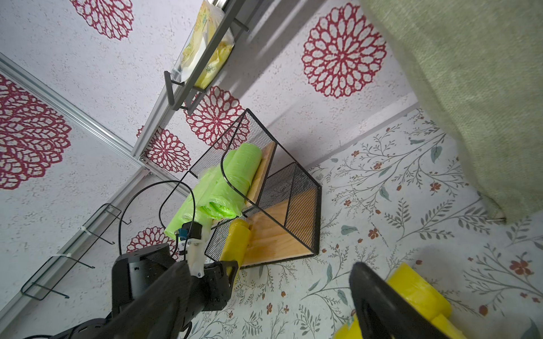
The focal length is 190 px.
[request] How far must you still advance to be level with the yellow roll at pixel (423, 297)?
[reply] 5.2 centimeters.
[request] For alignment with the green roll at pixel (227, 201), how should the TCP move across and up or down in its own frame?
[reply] Left 6.9 centimeters; down 9.5 centimeters.
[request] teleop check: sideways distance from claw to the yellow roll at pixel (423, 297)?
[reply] Right 15.1 centimeters.
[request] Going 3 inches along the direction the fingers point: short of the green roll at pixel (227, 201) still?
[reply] Yes.
